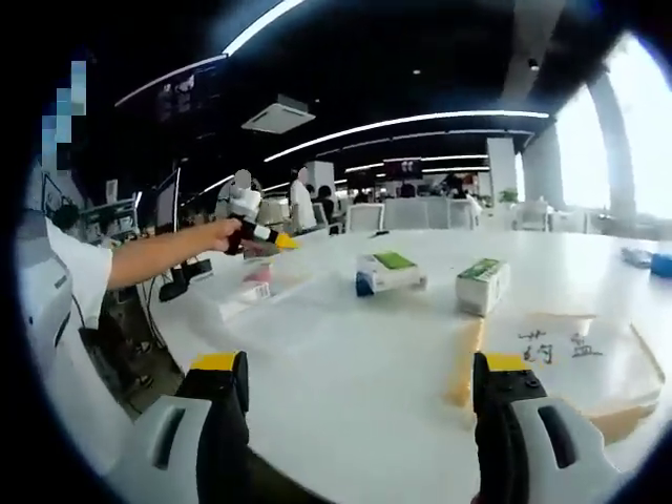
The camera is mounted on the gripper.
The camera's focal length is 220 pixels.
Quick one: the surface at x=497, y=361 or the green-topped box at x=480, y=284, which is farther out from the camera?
the green-topped box at x=480, y=284
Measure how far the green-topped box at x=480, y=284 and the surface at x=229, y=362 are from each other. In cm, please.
28.4 cm
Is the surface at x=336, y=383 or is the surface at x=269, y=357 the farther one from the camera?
the surface at x=269, y=357
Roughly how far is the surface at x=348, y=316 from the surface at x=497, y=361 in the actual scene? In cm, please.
25.7 cm
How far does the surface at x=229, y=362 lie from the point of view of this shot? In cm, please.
8.2 cm
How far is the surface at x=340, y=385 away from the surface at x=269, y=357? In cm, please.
10.1 cm
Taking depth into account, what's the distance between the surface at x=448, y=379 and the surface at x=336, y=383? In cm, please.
10.7 cm
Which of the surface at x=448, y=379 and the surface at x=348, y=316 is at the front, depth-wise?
the surface at x=448, y=379
